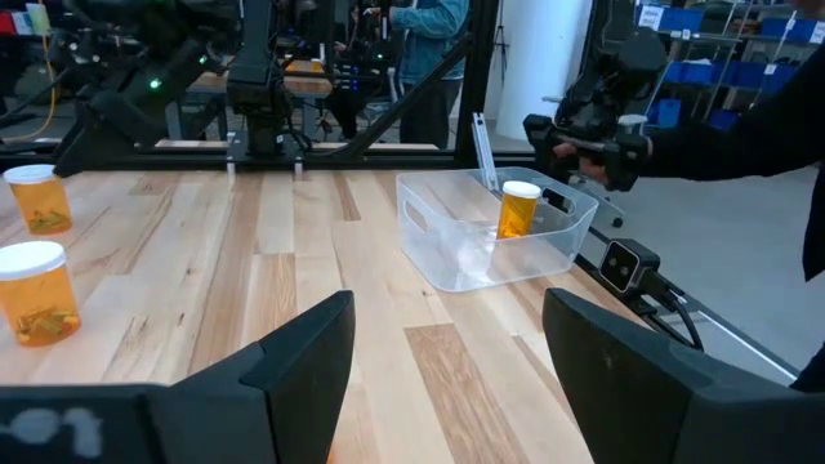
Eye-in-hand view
Seen from the wrist camera, the white cap at column 30, row 258 is offset from the fingertips by 28.5 cm to the left.
From the lens, the white cap at column 30, row 258 is about 29.4 cm away.
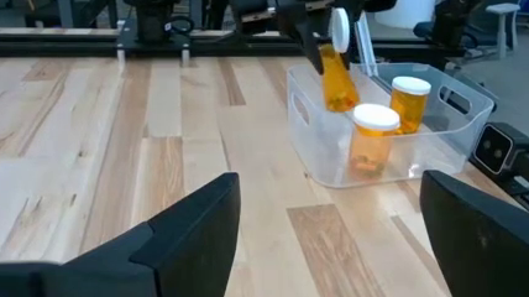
Seen from the wrist camera, the cap at column 340, row 22 is offset from the fingertips by 3.2 cm to the right.
From the lens, the pill bottle at column 376, row 120 is about 38.5 cm away.
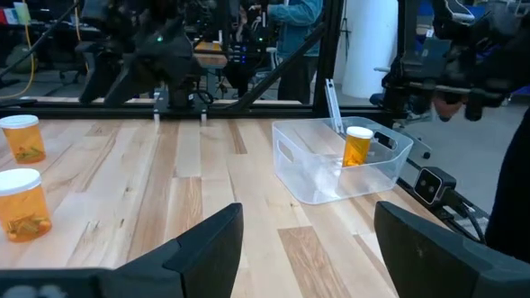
Seen from the wrist camera, the white cap at column 16, row 180 is offset from the fingertips by 28.6 cm to the left.
From the lens, the white cap at column 16, row 180 is about 29.4 cm away.
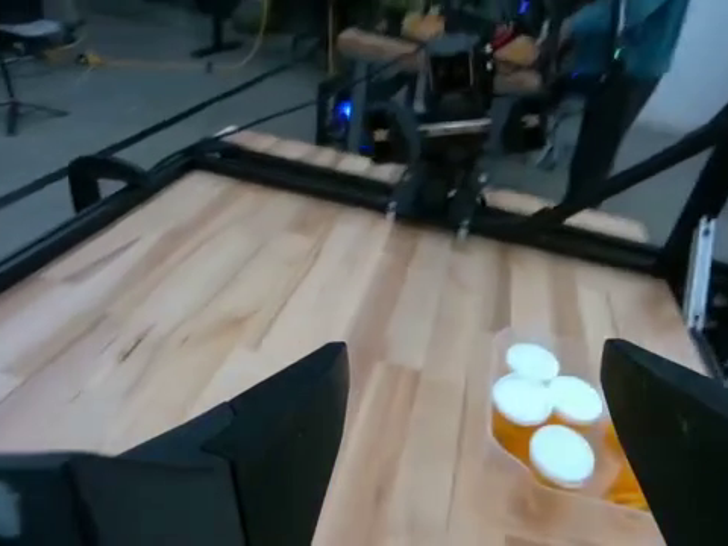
Seen from the wrist camera, the round white cap at column 531, row 361 is offset from the fingertips by 7.0 cm to the right.
From the lens, the round white cap at column 531, row 361 is about 41.7 cm away.
